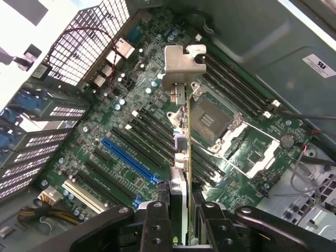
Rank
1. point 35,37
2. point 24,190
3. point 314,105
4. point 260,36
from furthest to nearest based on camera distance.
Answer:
1. point 24,190
2. point 314,105
3. point 260,36
4. point 35,37

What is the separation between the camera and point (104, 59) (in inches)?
10.70

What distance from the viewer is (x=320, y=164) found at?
1.075 feet

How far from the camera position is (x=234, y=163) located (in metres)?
0.31

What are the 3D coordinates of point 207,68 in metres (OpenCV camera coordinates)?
(0.058, -0.087, 0.297)

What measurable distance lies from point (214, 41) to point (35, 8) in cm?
25.3

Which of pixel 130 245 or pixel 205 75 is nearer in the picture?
pixel 130 245

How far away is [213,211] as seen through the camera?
0.11m

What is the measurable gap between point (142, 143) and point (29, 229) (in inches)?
6.62

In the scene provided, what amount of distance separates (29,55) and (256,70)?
10.34 inches

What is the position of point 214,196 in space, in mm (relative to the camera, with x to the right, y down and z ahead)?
(69, 102, 308)

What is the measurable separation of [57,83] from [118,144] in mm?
119

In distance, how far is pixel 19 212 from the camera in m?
0.25

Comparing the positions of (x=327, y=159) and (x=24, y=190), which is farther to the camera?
(x=327, y=159)

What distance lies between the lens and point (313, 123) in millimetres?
296

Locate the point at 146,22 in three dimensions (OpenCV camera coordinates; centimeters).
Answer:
(-2.8, -14.1, 27.3)

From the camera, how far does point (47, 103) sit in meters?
0.19

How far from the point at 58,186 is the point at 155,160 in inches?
5.82

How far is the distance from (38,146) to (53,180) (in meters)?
0.09

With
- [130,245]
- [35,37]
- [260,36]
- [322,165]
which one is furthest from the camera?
[322,165]

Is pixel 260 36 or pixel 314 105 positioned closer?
pixel 260 36

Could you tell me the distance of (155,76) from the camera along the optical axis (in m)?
0.30

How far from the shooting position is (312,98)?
0.812 ft
